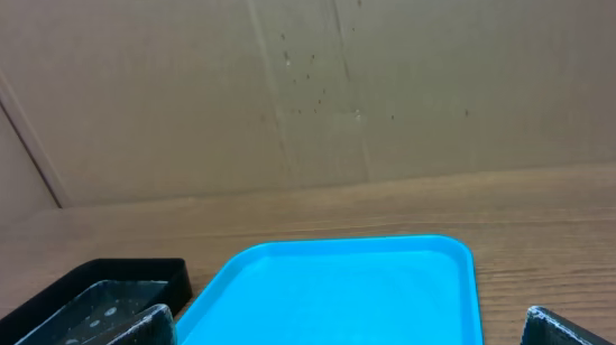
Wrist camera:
<question>Give the distance from the end effector fingertips to the tray near column 341, row 317. In cm, please. Round it.</question>
<answer>27</answer>
